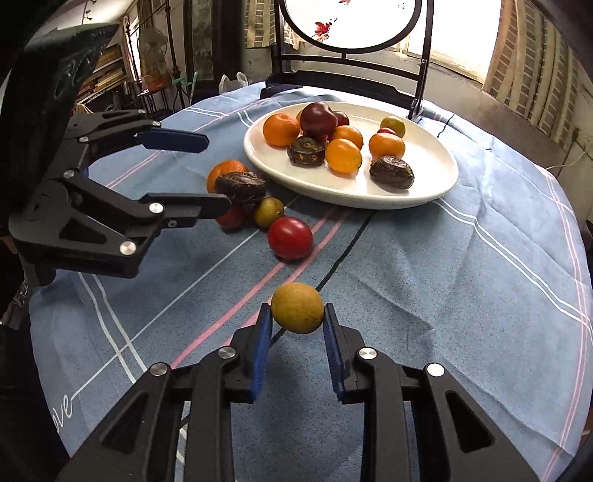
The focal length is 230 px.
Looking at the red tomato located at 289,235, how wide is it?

Something like 32 millimeters.

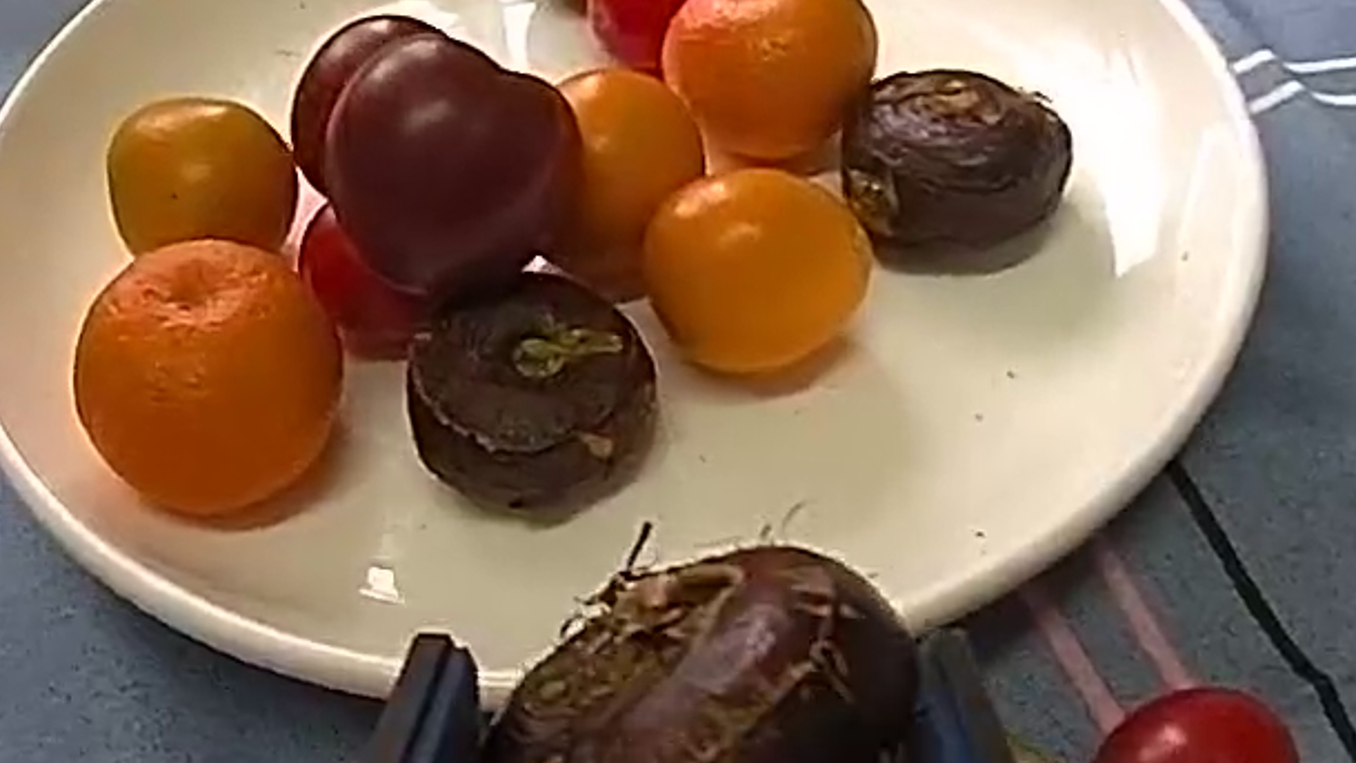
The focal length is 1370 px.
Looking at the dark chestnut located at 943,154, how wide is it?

Something like 43 millimeters.

